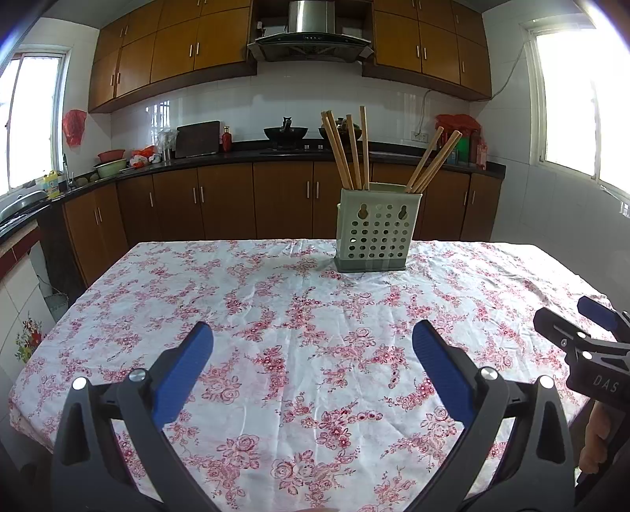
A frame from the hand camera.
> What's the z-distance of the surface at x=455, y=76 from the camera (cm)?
127.7 centimetres
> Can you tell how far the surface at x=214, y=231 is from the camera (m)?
1.575 metres
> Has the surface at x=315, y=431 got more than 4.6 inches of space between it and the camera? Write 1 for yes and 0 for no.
1
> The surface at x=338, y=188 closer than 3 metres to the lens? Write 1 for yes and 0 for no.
1
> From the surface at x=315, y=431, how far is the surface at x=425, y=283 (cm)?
30.7 centimetres
